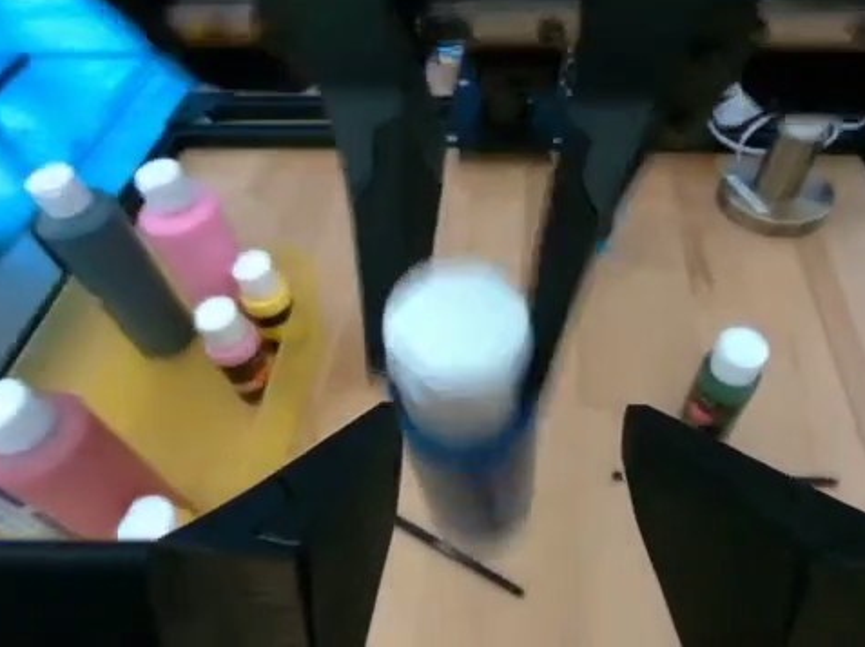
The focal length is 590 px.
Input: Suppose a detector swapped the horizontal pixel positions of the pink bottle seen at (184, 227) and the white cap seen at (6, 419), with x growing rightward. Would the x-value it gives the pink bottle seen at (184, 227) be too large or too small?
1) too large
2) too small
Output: 2
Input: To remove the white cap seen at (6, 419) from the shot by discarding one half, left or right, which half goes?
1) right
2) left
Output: 2
